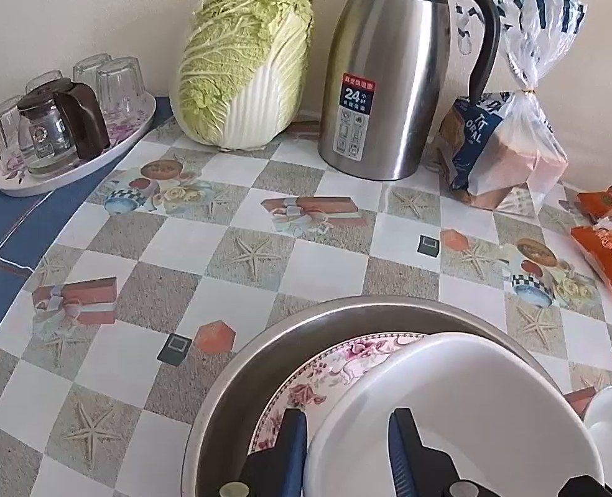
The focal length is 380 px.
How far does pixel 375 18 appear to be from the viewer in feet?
1.048

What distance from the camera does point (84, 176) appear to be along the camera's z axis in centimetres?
41.3

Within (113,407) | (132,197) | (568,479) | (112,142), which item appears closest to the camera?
(568,479)

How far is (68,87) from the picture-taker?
1.212 ft

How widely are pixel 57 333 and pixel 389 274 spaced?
0.957 feet

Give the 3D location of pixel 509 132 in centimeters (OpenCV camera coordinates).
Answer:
(19.7, -12.6, 33.4)

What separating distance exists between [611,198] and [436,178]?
0.261 metres

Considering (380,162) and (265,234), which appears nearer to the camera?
(265,234)

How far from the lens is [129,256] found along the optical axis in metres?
0.326

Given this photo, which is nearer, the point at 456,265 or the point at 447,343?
the point at 447,343

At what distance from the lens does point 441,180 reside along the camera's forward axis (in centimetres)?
44.1

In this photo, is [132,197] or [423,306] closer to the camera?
[423,306]

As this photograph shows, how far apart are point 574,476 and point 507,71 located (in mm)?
365

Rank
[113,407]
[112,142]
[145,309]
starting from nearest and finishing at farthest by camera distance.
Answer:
1. [113,407]
2. [145,309]
3. [112,142]

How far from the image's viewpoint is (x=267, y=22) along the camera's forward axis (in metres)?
0.315

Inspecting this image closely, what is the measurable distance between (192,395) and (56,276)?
189mm

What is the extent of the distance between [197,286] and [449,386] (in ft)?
0.740

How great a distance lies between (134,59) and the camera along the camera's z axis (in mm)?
462

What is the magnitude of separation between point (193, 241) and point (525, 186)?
0.342 m

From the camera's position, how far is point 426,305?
9.22 inches

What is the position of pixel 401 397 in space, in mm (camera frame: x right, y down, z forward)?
(35, 55, 130)

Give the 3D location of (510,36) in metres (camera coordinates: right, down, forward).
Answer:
(0.190, -0.224, 0.299)

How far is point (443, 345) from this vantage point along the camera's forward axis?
0.133 m
